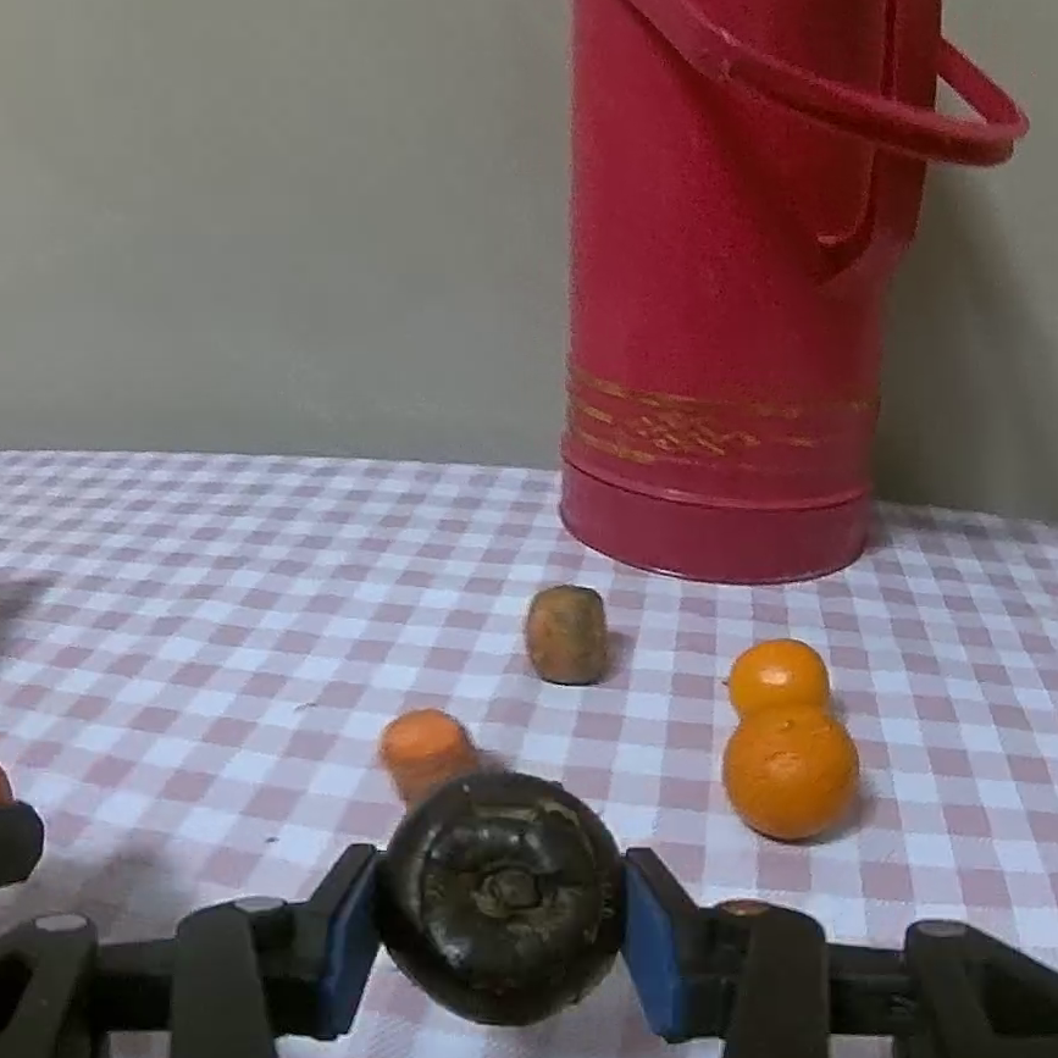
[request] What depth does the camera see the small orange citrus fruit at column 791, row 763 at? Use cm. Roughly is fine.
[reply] Roughly 23 centimetres
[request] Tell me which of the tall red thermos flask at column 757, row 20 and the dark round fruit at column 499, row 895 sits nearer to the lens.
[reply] The dark round fruit
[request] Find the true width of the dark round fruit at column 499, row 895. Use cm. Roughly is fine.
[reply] Roughly 4 centimetres
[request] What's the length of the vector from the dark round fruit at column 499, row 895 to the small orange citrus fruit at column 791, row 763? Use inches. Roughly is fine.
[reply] Roughly 5 inches
